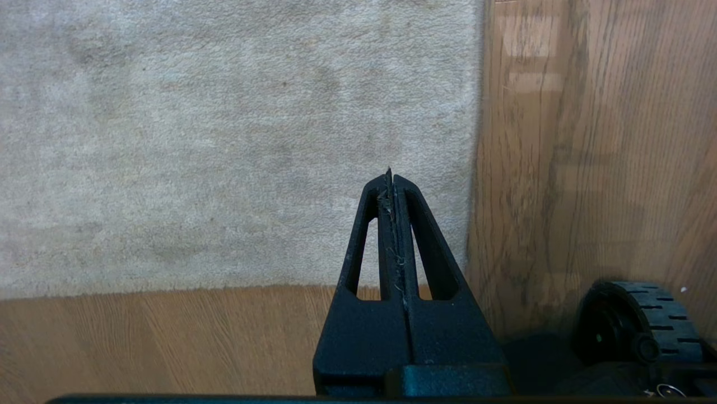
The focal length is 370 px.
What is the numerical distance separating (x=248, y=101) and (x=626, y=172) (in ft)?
1.548

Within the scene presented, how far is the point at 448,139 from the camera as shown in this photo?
1.395 ft

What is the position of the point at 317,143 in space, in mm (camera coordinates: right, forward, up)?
(-49, 436, 79)

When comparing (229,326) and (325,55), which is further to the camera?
(229,326)

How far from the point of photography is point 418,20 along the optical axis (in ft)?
1.237

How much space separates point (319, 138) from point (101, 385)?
0.616 metres

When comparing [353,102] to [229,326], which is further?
[229,326]

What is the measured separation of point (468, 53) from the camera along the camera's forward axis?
1.275ft

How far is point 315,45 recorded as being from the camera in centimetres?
38.9

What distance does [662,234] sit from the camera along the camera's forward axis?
480mm

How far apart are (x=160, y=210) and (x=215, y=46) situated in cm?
22.9

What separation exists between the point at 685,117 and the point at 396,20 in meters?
0.356

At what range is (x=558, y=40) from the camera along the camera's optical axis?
0.389 m

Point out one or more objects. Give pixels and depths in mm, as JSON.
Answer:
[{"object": "rug", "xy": [223, 140], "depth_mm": 438}, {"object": "wheel", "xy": [638, 320], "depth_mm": 422}]

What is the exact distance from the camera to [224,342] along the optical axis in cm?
58.4

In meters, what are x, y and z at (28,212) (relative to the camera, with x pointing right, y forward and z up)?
(-0.455, 0.492, -0.003)

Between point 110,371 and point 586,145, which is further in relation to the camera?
point 110,371

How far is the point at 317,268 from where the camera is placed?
19.96 inches
